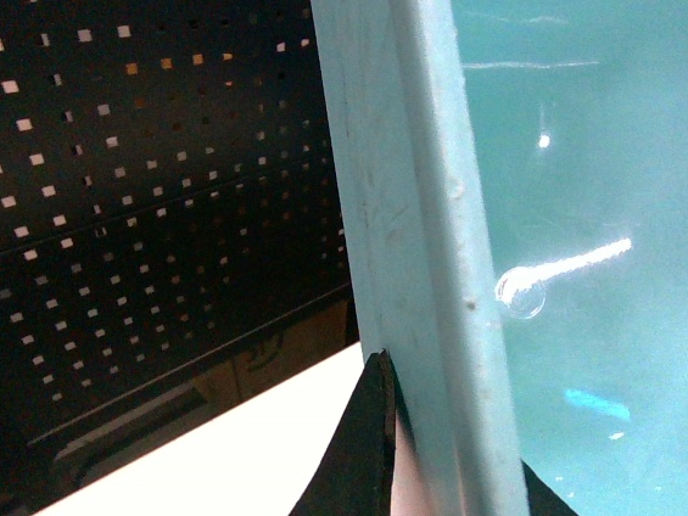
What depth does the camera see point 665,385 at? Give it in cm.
15.8 cm
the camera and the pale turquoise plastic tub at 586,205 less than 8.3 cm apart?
nope
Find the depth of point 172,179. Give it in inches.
22.7 in
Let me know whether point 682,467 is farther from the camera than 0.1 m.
yep
